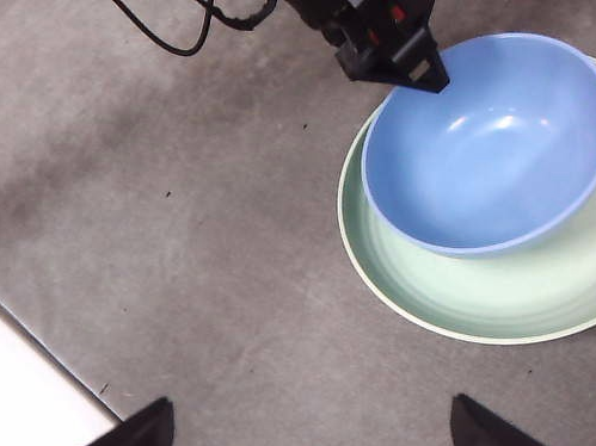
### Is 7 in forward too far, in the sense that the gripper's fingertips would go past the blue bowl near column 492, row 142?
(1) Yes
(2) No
2

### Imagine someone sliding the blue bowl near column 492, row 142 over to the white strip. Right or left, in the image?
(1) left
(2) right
1

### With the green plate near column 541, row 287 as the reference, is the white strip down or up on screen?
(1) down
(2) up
1

